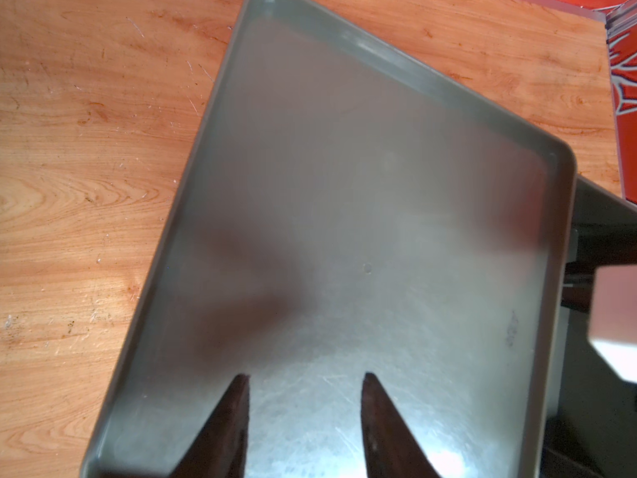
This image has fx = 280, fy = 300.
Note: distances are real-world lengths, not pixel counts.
Input: Next, the distance between point (340, 407) and point (535, 452). A rough figure will do. Reply in plain English.
Output: 11cm
Input: Next, the distance between point (459, 239) and point (309, 445). A rough figure will do. Reply in plain English.
Output: 12cm
Input: Next, the distance between point (111, 433) and point (330, 104). A rough figure will do. Reply in plain English.
Output: 15cm
